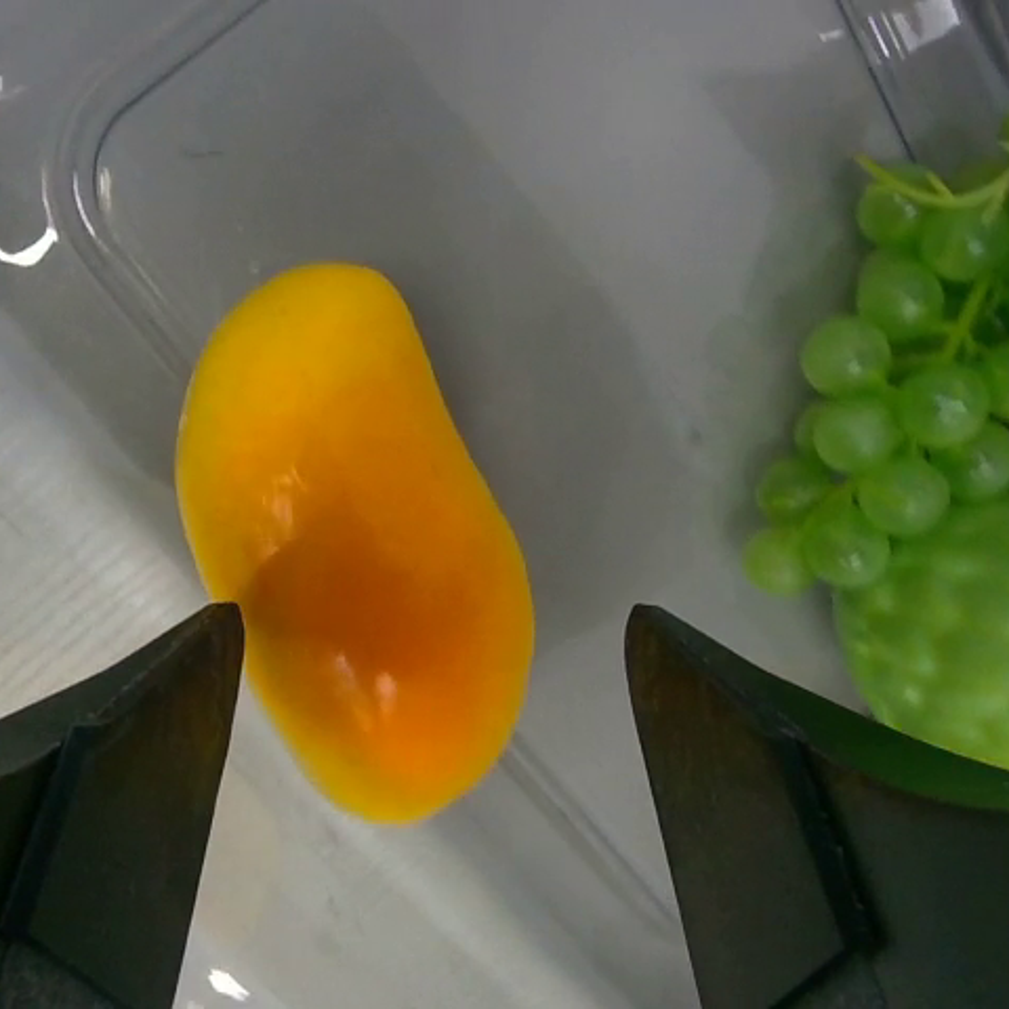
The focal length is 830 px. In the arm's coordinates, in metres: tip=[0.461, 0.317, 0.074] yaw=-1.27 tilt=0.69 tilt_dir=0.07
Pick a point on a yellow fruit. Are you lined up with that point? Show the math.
Yellow fruit: pixel (339, 509)
Spot straight below the gripper: (421, 606)
Gap right in the picture ≈ -0.015 m
Gap up in the picture ≈ 0.019 m
Picture right, in the arm's axes = (cos(yaw), sin(yaw)) = (cos(-1.27), sin(-1.27)) = (0.296, -0.955)
Picture up, in the arm's axes = (-sin(yaw), cos(yaw)) = (0.955, 0.296)
Move = gap right × picture right + gap up × picture up = -0.015 × (0.296, -0.955) + 0.019 × (0.955, 0.296) = (0.014, 0.020) m
New position = tip + move = (0.461, 0.317) + (0.014, 0.020) = (0.475, 0.337) m
Length of the move = √(0.014² + 0.020²) = 0.024 m
Lined up (within 0.02 m)? 0.024 ≥ 0.02, so no
